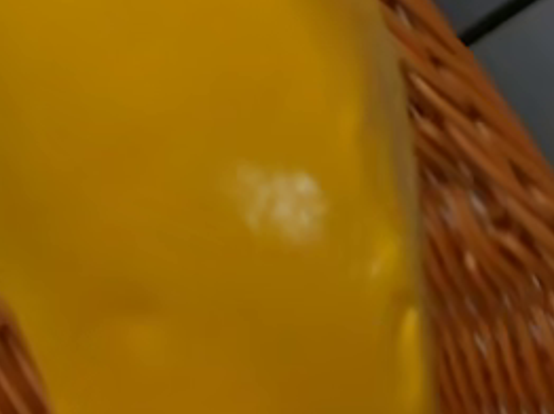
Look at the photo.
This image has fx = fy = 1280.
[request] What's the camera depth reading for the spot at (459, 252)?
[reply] Roughly 278 mm.
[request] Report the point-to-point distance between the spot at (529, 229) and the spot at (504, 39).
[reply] I'd say 102 mm.
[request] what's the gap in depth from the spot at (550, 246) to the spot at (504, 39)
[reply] Roughly 90 mm.
